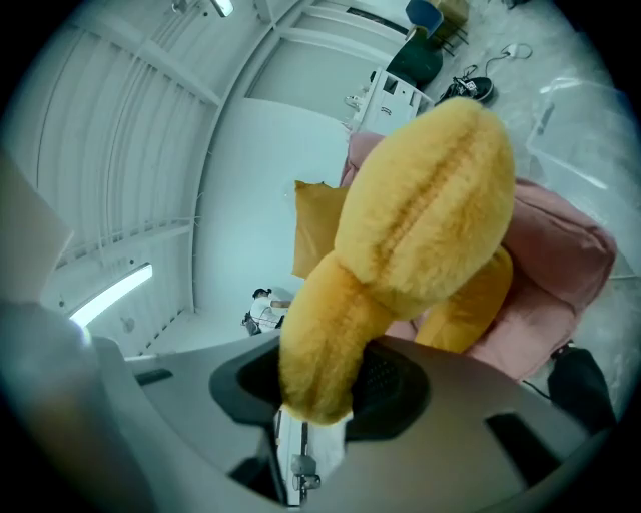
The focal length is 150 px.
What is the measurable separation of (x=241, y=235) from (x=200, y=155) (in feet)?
4.440

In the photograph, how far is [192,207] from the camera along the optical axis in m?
1.832

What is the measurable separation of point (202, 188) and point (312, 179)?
68.13 inches

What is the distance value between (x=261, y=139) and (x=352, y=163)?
6.371ft

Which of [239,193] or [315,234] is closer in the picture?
[315,234]

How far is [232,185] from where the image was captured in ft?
6.238

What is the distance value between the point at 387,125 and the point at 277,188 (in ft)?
5.144

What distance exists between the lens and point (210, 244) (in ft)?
7.098

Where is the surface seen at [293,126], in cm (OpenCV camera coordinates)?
(-35.9, -169.6, 167.3)

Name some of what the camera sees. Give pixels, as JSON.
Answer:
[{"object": "yellow plush pillow", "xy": [422, 219]}]

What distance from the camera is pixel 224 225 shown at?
2.079 m

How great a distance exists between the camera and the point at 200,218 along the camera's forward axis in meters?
2.029

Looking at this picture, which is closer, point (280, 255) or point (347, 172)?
point (347, 172)

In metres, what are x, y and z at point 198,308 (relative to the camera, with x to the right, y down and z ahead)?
(-2.555, 1.178, 2.544)

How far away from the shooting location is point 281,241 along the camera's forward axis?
216.1 centimetres

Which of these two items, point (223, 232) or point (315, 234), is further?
point (223, 232)

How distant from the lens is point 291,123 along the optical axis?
1659 millimetres

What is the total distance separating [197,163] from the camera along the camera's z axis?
161.9 cm
